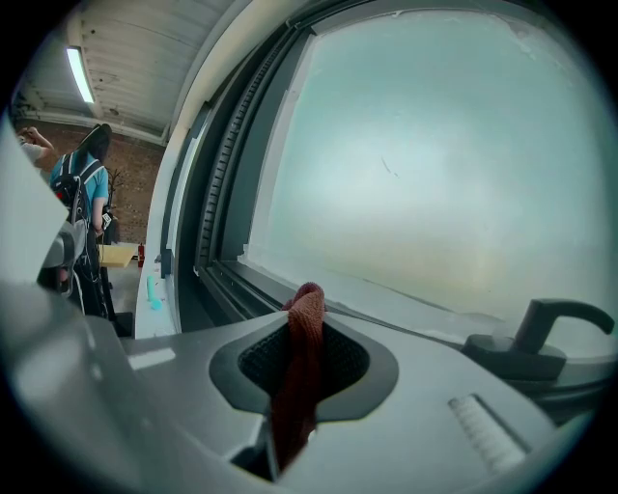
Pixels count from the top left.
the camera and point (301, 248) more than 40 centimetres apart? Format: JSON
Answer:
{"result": false}
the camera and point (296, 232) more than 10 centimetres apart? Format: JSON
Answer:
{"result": true}
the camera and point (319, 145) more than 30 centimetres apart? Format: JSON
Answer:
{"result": false}
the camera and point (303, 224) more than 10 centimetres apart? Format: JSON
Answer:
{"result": true}
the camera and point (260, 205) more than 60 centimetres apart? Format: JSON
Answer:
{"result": false}
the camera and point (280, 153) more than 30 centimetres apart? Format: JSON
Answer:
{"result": false}
